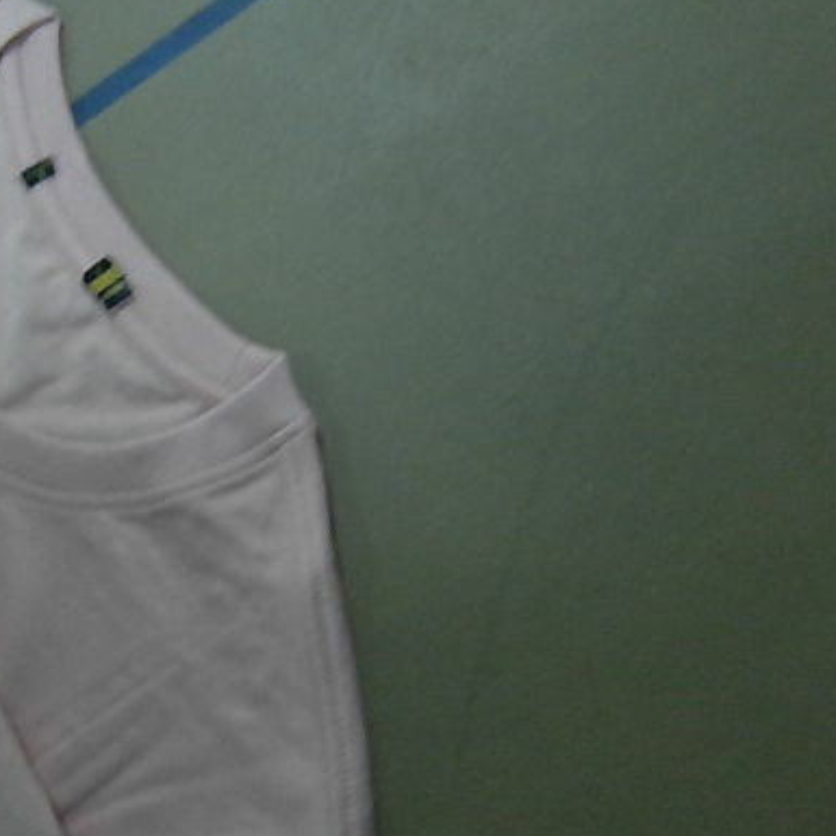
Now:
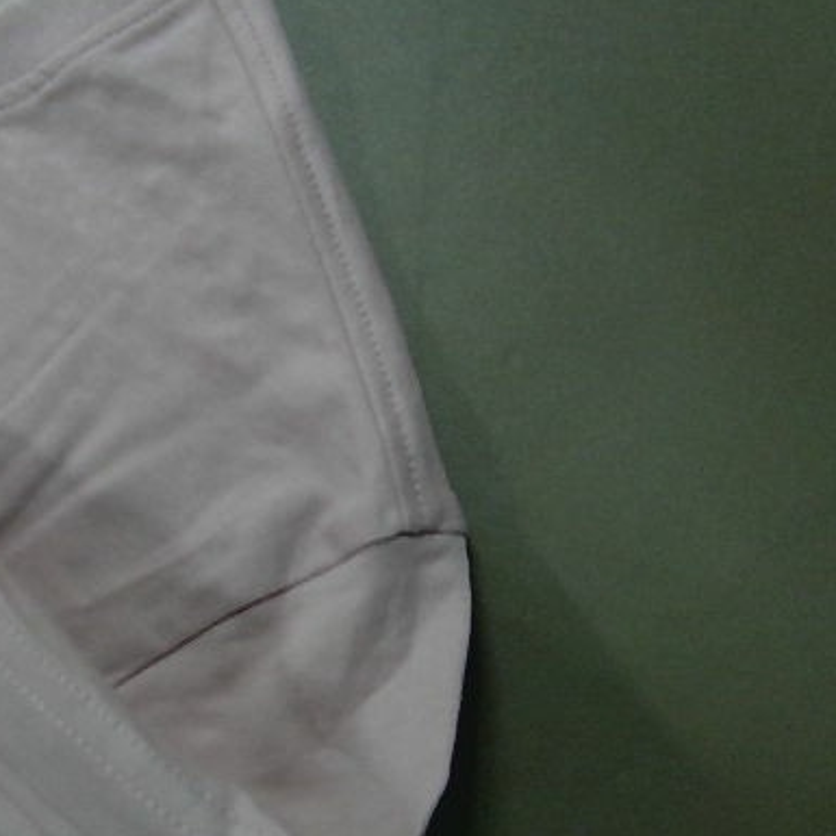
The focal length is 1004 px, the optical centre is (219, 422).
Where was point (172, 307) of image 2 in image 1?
[210, 688]
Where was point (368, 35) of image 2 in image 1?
[391, 517]
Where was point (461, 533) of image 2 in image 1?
out of view
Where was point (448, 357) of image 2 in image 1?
[396, 779]
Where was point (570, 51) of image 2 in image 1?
[536, 570]
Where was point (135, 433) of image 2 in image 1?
[167, 774]
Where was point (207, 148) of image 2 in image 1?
[258, 577]
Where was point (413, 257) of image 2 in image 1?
[388, 697]
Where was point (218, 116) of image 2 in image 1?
[271, 555]
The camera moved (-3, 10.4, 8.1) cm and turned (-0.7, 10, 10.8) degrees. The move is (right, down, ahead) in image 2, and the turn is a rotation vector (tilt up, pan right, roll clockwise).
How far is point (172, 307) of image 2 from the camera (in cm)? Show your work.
Match in image 1: (210, 688)
Lens distortion: small
Without the rotation = (210, 688) rotated by (0.7, -10, -10.8) degrees = (84, 692)
Disparity in y = 692 - 307 = 385 px
Pixels from centre = 692 - 422 = 270 px
Depth = (focal length * move down - pixels from centre * move ahead) / disparity = (1004 * 10.4 - 270 * 8.1) / 385 = (10441.6 - 2187) / 385 = 8254.6 / 385 = 21.4 cm
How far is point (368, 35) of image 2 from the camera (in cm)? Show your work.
Match in image 1: (391, 517)
Lens distortion: small
Without the rotation = (391, 517) rotated by (0.7, -10, -10.8) degrees = (228, 486)
Disparity in y = 486 - 35 = 451 px
Pixels from centre = 486 - 422 = 64 px
Depth = (focal length * move down - pixels from centre * move ahead) / disparity = (1004 * 10.4 - 64 * 8.1) / 451 = (10441.6 - 518.4) / 451 = 9923.2 / 451 = 22.0 cm
